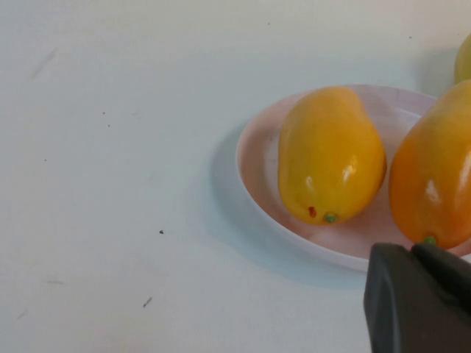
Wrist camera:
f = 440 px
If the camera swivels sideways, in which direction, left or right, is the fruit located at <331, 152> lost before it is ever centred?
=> Left.
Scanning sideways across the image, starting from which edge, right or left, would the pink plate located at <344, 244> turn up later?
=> Left.
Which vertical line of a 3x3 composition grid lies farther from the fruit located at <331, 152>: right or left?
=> Left.
